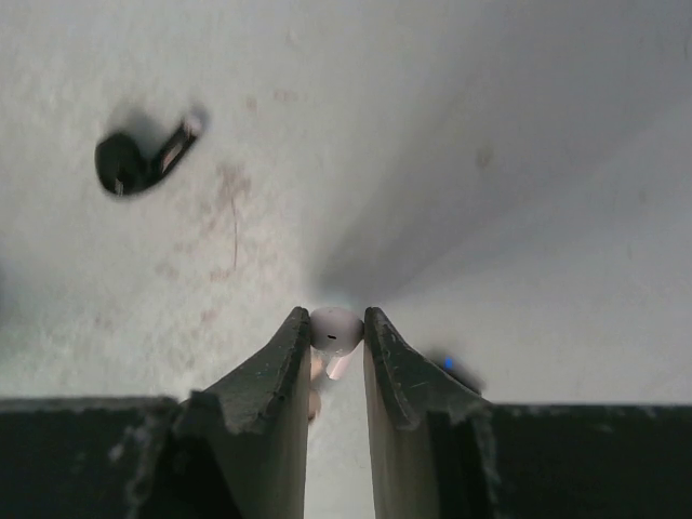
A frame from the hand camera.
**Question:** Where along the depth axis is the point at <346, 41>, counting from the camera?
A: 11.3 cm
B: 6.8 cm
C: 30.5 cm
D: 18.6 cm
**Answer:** A

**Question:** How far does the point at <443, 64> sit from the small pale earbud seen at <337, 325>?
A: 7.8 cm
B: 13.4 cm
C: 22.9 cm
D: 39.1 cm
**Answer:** A

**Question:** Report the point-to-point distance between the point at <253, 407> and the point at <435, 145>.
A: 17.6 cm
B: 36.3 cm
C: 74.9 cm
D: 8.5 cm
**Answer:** D

